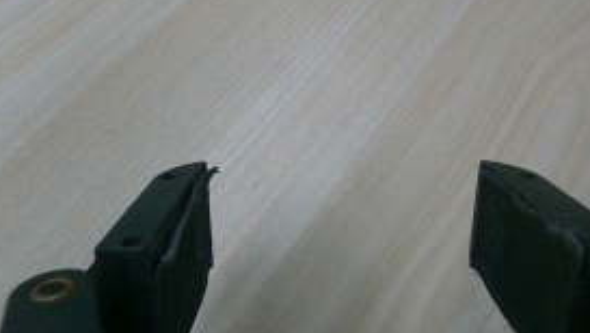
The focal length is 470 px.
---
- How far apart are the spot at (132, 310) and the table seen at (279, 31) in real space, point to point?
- around 159 mm
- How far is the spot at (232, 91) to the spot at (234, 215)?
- around 52 mm
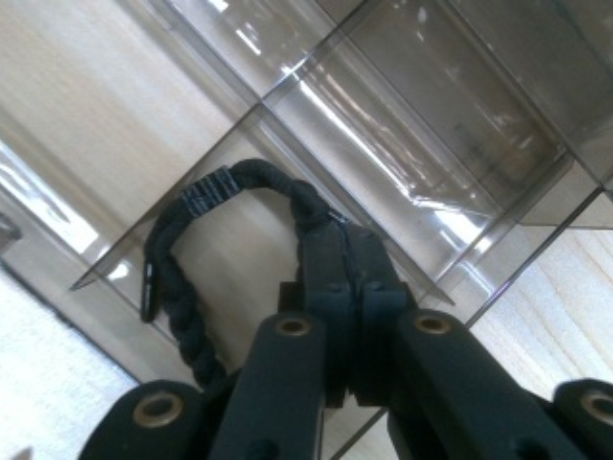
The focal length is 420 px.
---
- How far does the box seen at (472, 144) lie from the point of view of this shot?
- around 126 mm
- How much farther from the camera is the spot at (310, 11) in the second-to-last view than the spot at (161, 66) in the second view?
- 100 mm
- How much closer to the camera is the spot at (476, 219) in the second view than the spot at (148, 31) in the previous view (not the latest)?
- 73 mm
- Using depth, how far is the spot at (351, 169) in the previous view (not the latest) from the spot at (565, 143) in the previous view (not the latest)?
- around 93 mm
